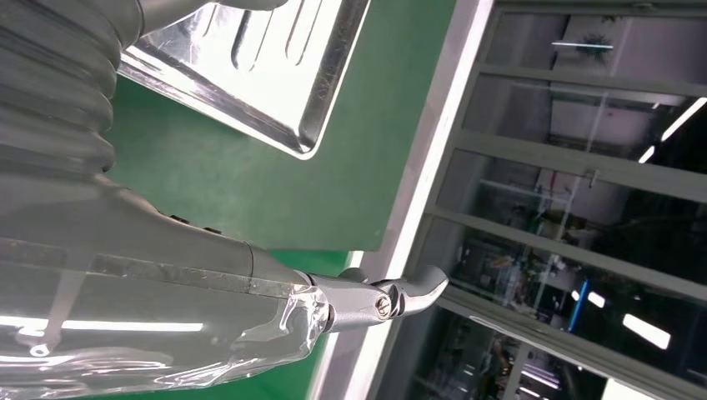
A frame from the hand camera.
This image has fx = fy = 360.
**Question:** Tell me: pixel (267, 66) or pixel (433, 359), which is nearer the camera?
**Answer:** pixel (267, 66)

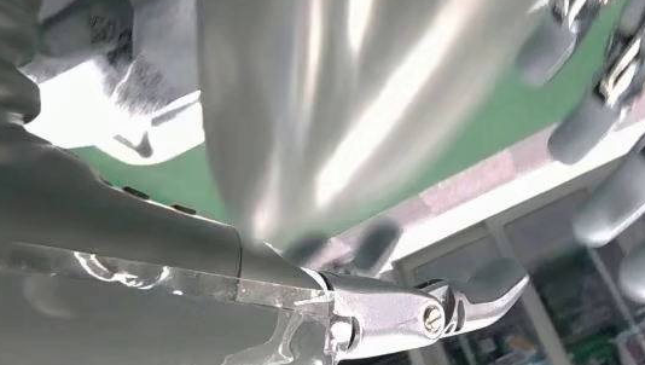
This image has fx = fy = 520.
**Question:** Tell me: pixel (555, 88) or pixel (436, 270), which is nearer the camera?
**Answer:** pixel (555, 88)

